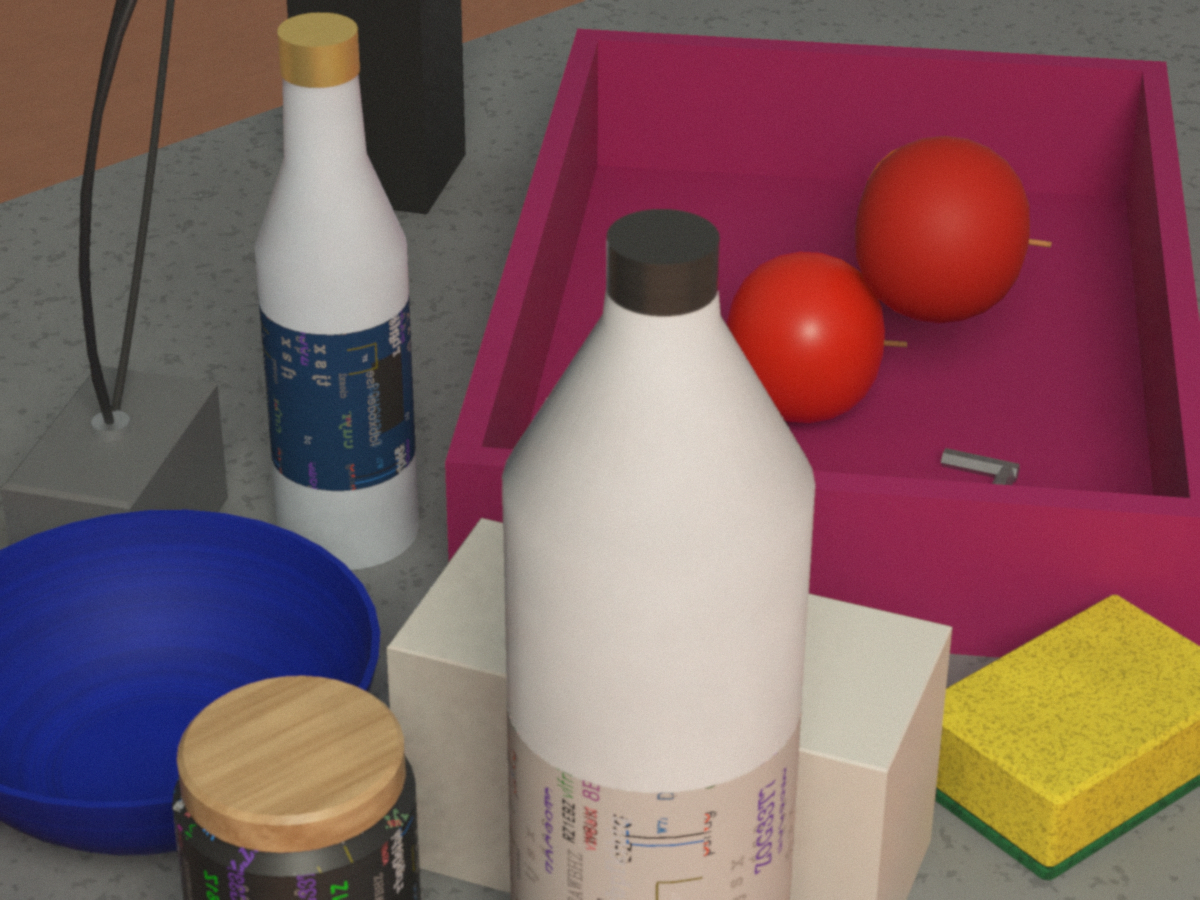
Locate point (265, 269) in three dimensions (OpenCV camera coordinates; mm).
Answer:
(-131, -70, 1020)

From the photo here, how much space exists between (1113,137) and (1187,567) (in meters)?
0.388

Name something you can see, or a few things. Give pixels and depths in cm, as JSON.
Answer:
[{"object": "bowl", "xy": [151, 658], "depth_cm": 101.9}, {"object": "bottle", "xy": [655, 599], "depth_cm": 70.3}]

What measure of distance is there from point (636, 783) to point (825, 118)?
670 millimetres

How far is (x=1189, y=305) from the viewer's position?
1121 mm

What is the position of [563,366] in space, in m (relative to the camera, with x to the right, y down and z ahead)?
(-0.017, -0.039, 1.214)

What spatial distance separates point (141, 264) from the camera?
43.32 inches

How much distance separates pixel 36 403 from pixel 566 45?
1.468ft

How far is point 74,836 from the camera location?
89.4cm

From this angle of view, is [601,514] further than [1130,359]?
No

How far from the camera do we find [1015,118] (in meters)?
1.334

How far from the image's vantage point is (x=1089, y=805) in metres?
0.927

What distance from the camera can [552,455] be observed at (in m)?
0.710

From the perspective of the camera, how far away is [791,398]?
113.8cm

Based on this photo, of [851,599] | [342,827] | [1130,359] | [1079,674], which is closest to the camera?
[342,827]

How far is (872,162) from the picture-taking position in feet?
4.455

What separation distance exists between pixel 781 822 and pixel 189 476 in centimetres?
38.7

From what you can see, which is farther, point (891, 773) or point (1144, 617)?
point (1144, 617)
